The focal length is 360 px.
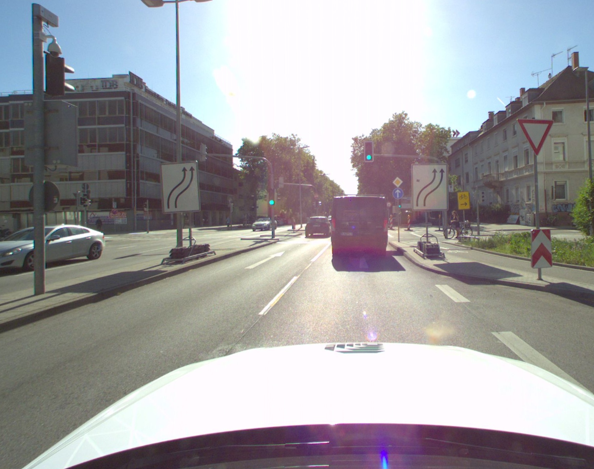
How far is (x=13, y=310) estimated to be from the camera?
19.9 feet

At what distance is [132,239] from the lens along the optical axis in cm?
2992

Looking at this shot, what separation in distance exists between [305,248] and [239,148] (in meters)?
66.3

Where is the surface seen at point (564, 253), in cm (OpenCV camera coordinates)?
(767, 57, 924)

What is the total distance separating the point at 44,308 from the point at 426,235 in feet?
81.2

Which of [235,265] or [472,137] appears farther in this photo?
[472,137]

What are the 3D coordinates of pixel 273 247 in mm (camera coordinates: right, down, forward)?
(-959, 569, 17155)

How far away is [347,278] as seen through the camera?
8.24 meters

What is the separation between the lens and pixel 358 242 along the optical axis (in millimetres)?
12164

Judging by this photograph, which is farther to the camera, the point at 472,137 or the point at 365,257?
the point at 472,137

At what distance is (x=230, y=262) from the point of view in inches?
475

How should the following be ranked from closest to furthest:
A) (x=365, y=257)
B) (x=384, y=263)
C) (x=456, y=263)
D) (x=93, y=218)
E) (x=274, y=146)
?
(x=456, y=263) → (x=384, y=263) → (x=365, y=257) → (x=93, y=218) → (x=274, y=146)

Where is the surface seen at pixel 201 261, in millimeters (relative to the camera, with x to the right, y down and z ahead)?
(-2838, 796, 11685)

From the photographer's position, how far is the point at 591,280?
6.59 meters

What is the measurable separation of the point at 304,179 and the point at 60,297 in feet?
240

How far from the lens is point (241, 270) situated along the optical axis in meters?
10.1

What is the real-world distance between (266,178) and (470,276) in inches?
2565

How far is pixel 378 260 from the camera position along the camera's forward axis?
11.5 m

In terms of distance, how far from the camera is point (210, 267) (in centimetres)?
1179

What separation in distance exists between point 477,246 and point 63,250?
15775mm

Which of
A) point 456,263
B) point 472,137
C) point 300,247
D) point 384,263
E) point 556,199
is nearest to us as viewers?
point 456,263

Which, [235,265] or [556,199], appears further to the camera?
[556,199]

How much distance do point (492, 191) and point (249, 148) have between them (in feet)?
150
